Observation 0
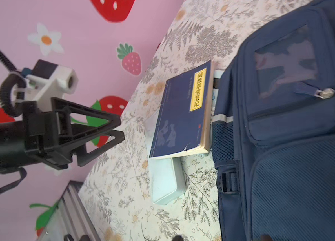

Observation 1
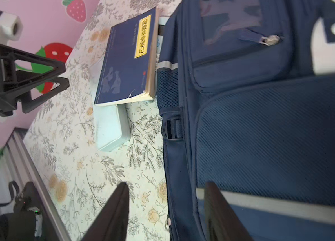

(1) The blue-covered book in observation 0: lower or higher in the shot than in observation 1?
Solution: Lower
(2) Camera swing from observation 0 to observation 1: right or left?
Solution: Right
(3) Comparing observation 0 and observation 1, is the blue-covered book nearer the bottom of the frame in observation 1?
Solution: No
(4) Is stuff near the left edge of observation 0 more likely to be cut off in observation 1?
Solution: Yes
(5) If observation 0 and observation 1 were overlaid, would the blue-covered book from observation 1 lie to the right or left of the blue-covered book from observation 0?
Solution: Left
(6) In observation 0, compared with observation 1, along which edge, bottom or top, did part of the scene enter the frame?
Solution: Top
